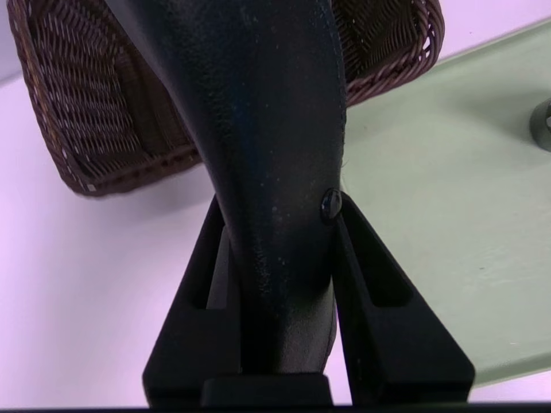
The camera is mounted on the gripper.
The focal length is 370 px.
Point (473, 53) sits 0.334 meters from the camera.
Between point (381, 163) and point (492, 345), the distance is 0.179 meters.
Comparing point (175, 179) with point (492, 345), the nearer to the camera is point (492, 345).
The z-distance from the camera to point (84, 46) is 0.336 meters.
Of point (381, 163) and point (226, 39), the camera is farther from point (381, 163).
Point (473, 53) and point (175, 179) sit about 0.298 meters from each other.
Point (402, 226) appears at a camera distance of 0.335 meters.
A straight line from point (402, 226) to point (84, 46) would be 0.337 meters long.
